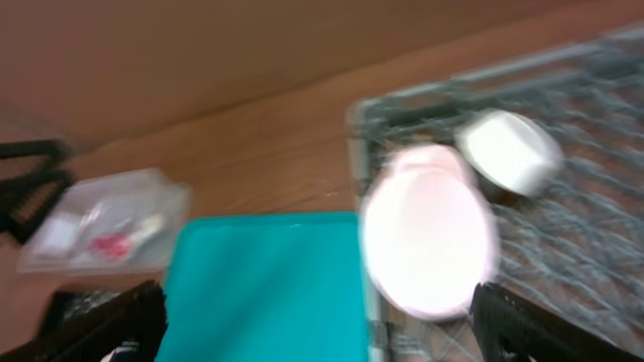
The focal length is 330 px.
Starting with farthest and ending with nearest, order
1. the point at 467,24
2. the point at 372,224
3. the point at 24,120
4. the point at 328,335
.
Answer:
the point at 24,120
the point at 467,24
the point at 328,335
the point at 372,224

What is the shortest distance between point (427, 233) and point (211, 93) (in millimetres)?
614

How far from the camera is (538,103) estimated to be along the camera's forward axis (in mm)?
502

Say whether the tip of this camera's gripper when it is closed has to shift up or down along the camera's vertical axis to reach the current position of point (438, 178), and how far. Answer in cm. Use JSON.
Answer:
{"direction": "up", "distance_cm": 3.6}

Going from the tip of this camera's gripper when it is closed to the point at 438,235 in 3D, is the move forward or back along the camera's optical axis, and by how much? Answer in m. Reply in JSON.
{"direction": "forward", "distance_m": 0.273}

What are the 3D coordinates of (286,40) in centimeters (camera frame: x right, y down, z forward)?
(-6.4, -27.3, 64.1)

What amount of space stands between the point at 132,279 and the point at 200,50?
503 mm

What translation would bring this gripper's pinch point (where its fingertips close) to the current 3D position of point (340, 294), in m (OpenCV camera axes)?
(0.034, 0.145, 0.415)

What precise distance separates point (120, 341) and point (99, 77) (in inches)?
32.98

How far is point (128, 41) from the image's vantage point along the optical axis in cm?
63.8

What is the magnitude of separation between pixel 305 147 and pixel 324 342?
360mm

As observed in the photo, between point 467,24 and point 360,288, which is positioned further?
point 467,24

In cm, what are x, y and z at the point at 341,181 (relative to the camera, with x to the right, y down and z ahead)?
(4.1, 0.4, 60.0)

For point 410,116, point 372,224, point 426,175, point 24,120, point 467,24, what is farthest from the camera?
point 24,120

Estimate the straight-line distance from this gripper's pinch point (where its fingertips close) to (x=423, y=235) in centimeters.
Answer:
29.4

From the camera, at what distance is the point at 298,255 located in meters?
0.57

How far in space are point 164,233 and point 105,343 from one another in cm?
69.7

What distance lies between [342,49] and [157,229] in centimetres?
53.7

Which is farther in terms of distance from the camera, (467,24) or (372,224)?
(467,24)

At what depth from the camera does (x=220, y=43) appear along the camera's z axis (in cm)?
64.6

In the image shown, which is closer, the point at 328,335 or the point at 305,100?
the point at 328,335

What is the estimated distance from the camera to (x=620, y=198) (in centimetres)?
41.4

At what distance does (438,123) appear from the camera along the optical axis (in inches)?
21.64

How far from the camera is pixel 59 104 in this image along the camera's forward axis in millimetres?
809

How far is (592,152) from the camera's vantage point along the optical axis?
0.45 meters

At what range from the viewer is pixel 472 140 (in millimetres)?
423

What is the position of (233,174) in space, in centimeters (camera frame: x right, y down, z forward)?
(-18.5, -1.1, 71.2)
